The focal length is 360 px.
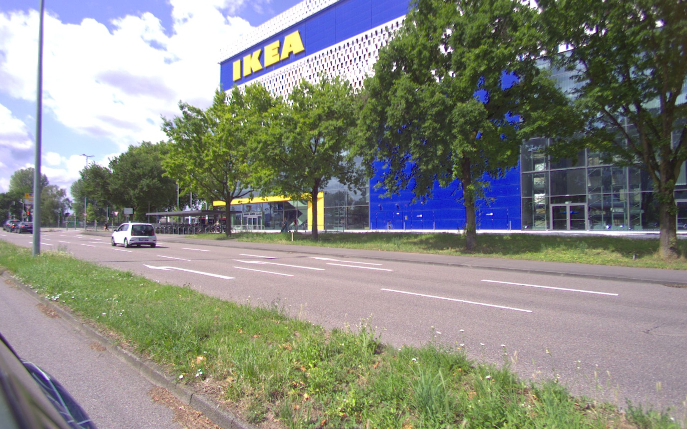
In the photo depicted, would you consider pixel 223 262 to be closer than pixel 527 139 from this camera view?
Yes

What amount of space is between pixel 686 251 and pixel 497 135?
9515 mm

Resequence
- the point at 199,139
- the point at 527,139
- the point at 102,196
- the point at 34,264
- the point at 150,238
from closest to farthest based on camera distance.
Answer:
the point at 34,264, the point at 527,139, the point at 150,238, the point at 199,139, the point at 102,196

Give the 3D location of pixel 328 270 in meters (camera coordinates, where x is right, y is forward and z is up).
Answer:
(-0.32, 11.86, -1.85)

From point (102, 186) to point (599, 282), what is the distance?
170 feet

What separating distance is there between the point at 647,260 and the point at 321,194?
18937mm

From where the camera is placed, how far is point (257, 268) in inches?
474

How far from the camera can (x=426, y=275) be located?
11220 mm

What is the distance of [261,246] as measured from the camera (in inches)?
1018

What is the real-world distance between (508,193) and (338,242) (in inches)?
692

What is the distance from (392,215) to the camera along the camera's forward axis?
41.0 metres

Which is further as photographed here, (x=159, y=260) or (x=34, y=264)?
(x=159, y=260)

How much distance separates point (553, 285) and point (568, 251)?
31.0 ft

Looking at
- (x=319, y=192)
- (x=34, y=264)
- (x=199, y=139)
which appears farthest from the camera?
(x=199, y=139)

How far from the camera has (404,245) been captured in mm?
22483

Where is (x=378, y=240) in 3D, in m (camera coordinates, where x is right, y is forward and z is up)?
(2.84, 25.21, -1.84)

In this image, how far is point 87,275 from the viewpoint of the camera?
26.8 ft

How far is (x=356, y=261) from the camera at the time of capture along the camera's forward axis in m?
16.0

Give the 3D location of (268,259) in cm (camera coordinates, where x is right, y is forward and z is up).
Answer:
(-313, 1595, -201)

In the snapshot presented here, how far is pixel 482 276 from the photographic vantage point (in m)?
11.2

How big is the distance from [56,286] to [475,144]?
16403mm

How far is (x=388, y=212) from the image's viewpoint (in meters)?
41.4
